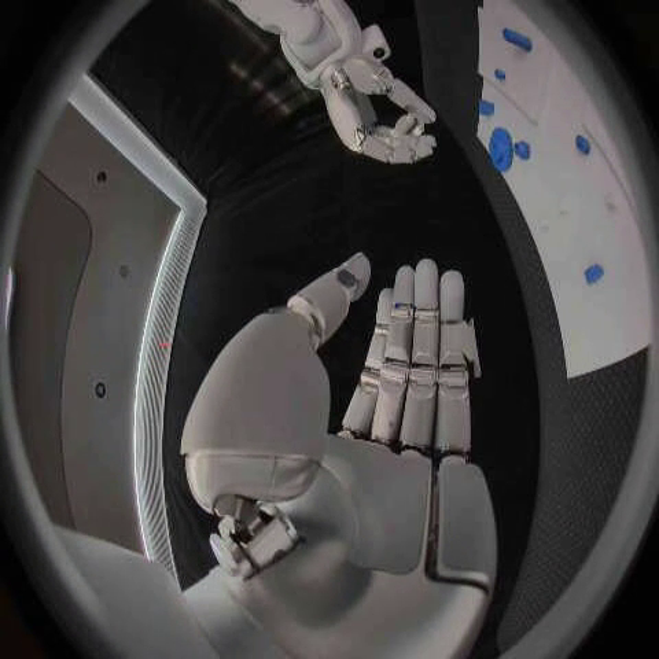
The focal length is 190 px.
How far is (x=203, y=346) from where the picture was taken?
0.804 metres

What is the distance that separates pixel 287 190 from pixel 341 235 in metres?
0.488

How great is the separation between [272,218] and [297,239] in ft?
0.785

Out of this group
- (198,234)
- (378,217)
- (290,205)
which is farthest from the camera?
(198,234)

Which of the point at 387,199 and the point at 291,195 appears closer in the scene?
the point at 387,199

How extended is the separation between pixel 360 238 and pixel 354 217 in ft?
0.324

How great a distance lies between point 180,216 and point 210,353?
99.7cm

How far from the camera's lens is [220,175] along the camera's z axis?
1.121 meters

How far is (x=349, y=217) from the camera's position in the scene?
0.741 metres

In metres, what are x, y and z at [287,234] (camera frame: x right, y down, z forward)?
(-0.215, -0.363, 0.834)

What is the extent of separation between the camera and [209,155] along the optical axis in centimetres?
97.8

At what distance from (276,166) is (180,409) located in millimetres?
1338

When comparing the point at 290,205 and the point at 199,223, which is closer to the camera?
the point at 290,205

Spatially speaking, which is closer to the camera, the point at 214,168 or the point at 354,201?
the point at 354,201

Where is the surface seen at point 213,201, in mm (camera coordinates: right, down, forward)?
(-1028, -885, 1273)

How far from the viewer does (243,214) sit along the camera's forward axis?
101.6 cm

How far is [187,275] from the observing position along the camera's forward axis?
1051mm

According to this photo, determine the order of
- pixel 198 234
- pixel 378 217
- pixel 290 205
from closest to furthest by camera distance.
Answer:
pixel 378 217 → pixel 290 205 → pixel 198 234

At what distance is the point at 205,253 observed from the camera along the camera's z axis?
1.050 metres

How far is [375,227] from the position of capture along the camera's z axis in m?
0.682

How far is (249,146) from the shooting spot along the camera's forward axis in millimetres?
1015

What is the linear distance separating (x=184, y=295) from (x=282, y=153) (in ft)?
3.464

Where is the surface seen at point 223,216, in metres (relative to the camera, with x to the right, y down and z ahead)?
(-0.788, -0.651, 1.115)
